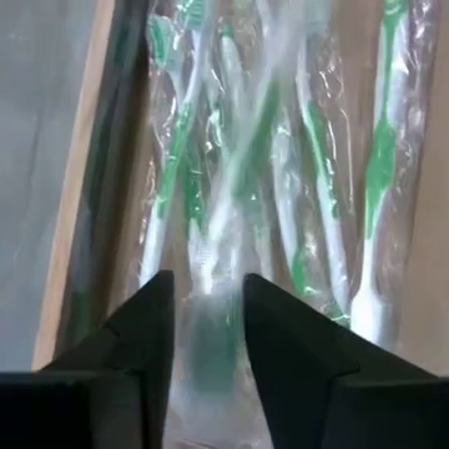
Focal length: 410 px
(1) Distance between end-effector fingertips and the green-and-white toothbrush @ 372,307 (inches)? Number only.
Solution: 4.3
